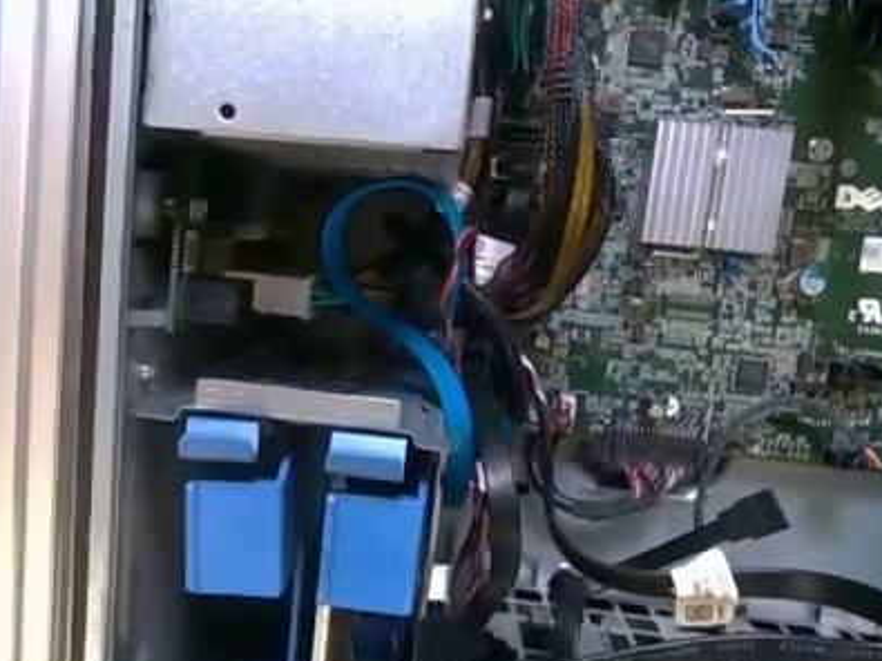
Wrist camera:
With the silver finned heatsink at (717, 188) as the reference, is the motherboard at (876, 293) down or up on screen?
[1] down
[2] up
[1] down
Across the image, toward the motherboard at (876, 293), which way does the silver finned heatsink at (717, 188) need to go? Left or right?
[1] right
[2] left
[1] right
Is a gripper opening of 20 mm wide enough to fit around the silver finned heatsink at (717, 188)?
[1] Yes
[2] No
[2] No
